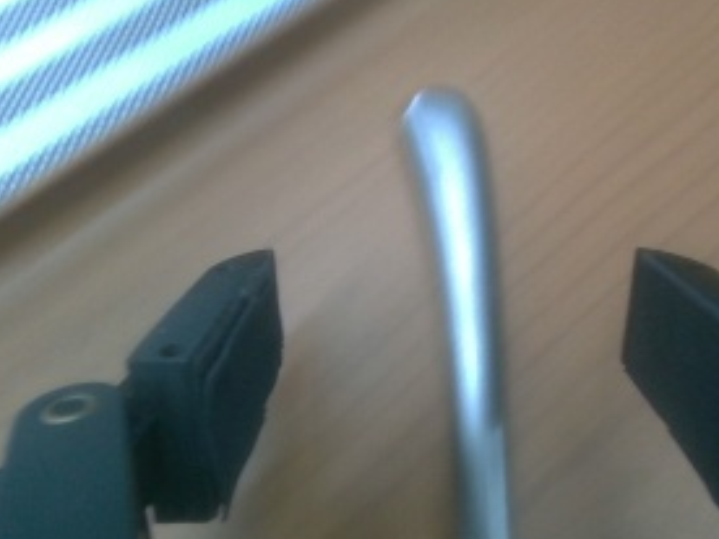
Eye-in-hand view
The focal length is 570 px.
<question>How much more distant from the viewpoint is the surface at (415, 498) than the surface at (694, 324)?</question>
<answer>It's 4.2 centimeters deeper.</answer>
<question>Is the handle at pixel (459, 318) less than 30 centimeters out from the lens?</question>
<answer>Yes</answer>
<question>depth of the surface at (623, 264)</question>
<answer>I'd estimate 13.7 centimeters.</answer>
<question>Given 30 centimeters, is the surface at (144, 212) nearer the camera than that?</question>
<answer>Yes</answer>
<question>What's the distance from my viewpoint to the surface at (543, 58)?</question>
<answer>The camera is 15.4 centimeters from the surface at (543, 58).</answer>
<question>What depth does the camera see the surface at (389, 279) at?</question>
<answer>Close to 13.4 centimeters.</answer>
